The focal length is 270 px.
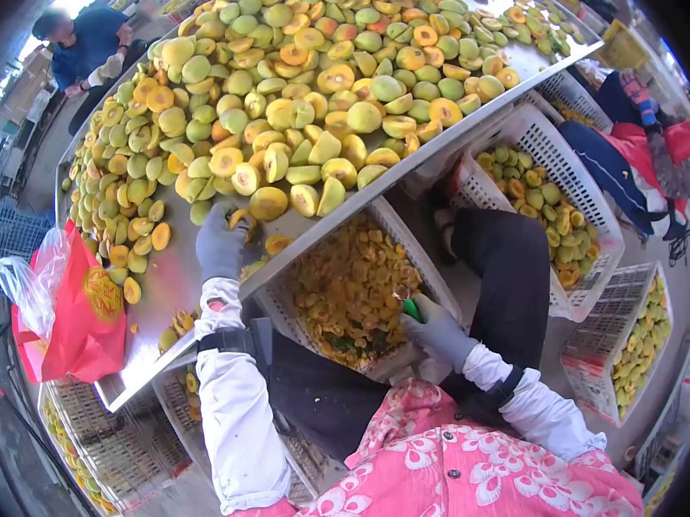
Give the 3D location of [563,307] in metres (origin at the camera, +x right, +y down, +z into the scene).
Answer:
(0.561, 0.114, 0.499)

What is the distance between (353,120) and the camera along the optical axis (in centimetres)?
41.0

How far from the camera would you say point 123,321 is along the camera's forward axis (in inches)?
17.99

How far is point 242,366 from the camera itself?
11.53 inches

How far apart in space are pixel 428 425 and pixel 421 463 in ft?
0.375

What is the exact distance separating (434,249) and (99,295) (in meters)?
0.827

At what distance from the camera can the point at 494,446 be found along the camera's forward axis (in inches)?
8.94

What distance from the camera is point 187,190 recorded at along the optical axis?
421 millimetres

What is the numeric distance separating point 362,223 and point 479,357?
1.635 feet

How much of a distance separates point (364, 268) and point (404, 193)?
0.294 m

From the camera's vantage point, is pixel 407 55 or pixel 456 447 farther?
pixel 407 55

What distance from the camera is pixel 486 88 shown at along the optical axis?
403 mm

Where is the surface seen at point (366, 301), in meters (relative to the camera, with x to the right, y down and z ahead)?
(0.050, 0.102, 0.621)

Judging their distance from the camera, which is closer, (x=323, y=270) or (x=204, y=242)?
(x=204, y=242)

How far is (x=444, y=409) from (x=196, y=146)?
0.690 m

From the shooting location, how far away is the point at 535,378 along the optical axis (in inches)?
10.73

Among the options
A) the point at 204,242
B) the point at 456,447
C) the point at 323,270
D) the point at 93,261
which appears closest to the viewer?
the point at 456,447

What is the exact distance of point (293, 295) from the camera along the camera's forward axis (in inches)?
29.13

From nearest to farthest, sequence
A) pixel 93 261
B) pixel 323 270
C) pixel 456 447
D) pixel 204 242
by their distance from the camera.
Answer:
pixel 456 447 < pixel 204 242 < pixel 93 261 < pixel 323 270

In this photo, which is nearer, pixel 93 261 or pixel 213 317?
pixel 213 317

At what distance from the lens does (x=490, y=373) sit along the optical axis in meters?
0.299

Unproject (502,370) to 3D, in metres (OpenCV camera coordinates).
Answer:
(0.219, 0.150, 0.296)

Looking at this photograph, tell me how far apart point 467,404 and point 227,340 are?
373 mm
